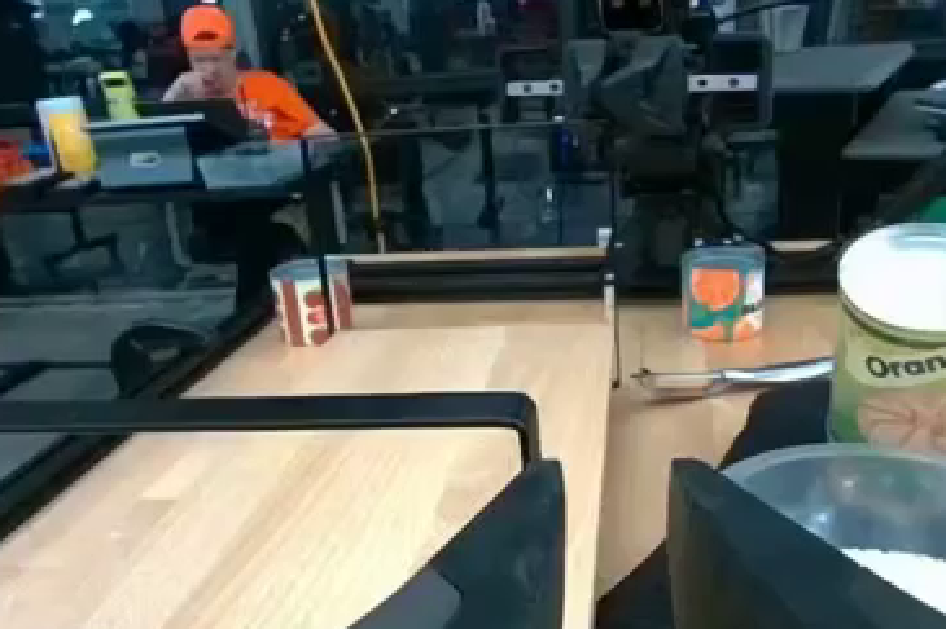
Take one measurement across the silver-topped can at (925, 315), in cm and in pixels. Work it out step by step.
Real size ≈ 9.7 cm
Opposite edges: (912, 450), (935, 223)
Size in pixels = √((935 - 912)² + (450 - 223)²) = 228 px
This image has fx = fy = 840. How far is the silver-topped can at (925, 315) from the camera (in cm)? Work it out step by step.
Distance from the camera = focal length · real size / size in pixels = 840 · 9.7 / 228 = 35.7 cm
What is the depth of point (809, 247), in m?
0.842
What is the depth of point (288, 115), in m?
2.381
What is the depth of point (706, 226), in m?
0.721
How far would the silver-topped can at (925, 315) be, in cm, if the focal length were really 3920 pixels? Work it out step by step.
Distance from the camera = focal length · real size / size in pixels = 3920 · 9.7 / 228 = 166.8 cm
